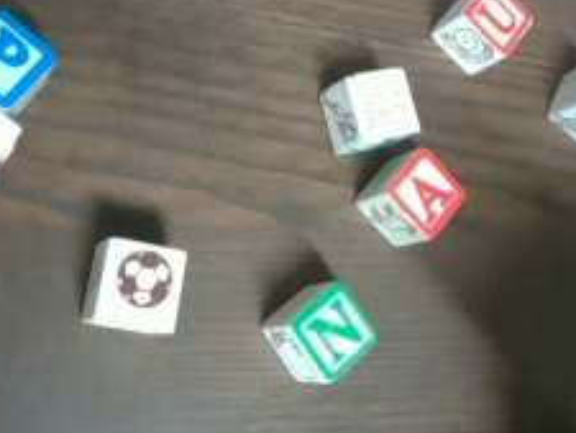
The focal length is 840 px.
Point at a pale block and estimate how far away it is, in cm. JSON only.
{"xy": [139, 270], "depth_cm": 30.5}
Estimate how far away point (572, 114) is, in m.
0.417
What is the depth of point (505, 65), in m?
0.431
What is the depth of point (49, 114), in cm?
33.9
